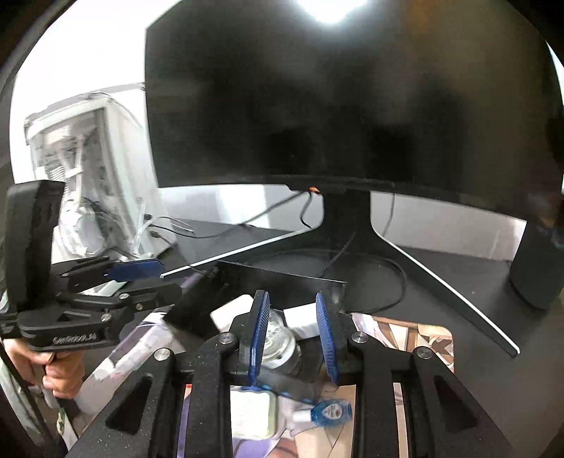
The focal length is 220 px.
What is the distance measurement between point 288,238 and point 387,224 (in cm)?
23.8

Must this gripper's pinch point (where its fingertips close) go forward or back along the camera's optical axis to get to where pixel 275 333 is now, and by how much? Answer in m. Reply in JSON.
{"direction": "forward", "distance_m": 0.044}

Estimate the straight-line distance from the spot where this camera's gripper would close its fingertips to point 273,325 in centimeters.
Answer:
5.9

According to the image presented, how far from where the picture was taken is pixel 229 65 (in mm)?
179

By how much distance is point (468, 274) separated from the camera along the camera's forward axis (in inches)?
11.49

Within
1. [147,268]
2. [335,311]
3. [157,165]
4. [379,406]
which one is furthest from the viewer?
[157,165]

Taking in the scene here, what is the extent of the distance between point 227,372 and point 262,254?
1.156ft

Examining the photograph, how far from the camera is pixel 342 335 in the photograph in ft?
0.263

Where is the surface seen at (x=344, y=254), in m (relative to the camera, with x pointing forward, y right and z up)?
(0.392, 0.096, -0.019)

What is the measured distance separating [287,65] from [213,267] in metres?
0.258

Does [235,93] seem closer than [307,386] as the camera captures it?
No

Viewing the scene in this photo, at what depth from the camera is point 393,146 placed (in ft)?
0.551

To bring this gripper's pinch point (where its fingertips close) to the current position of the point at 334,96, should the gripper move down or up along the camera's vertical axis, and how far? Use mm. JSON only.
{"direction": "up", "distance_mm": 175}

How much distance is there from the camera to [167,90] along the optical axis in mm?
225

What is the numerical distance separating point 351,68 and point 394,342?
298mm

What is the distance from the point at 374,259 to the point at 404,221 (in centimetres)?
21.0

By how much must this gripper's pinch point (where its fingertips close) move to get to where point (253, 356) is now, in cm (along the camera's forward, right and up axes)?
(-5.8, -1.5, -0.5)

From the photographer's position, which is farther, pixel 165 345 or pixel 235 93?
pixel 165 345

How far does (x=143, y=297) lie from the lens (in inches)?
4.93

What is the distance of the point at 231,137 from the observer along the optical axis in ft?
0.760

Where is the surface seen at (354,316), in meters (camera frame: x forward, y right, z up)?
(0.267, 0.083, -0.096)

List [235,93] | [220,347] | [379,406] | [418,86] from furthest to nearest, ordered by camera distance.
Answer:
[235,93], [418,86], [220,347], [379,406]

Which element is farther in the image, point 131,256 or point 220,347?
point 131,256

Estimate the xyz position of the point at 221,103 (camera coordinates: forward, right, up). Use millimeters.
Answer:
(211, -86, 171)

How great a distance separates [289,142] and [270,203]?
463mm

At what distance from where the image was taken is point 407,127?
0.500ft

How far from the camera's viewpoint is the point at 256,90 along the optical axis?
0.618ft
